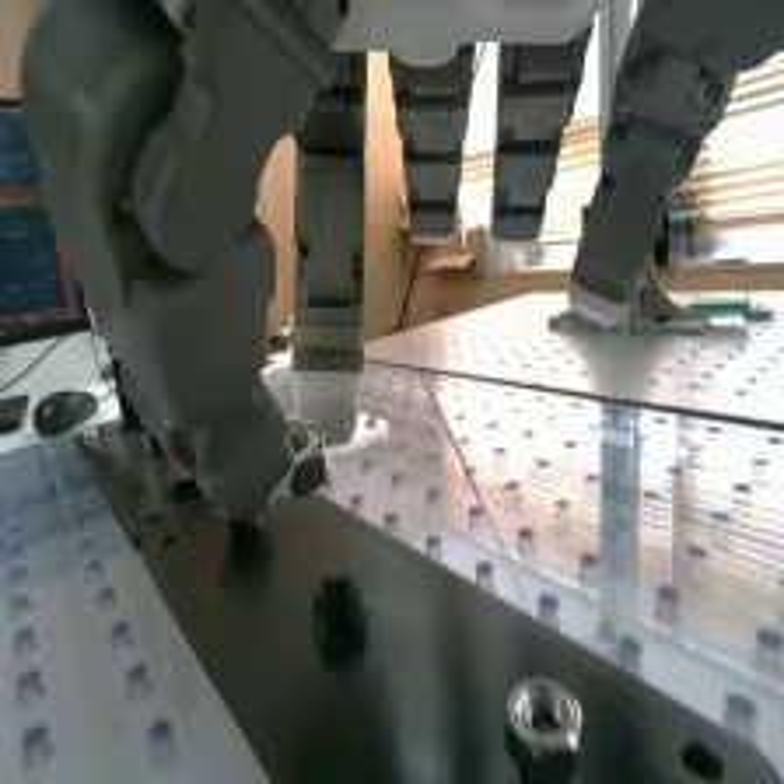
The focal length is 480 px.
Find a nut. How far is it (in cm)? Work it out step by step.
Position in the image: (547, 736)
Opposite edges: (505, 729), (579, 729)
Apparent size = 579 - 505 = 74 px
Actual size ~ 1.2 cm
Distance from the camera = focal length * actual size / apparent size = 480 * 1.2 / 74 = 7.8 cm
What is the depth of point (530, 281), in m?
2.705
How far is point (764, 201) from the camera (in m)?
2.010
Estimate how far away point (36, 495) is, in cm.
26.8
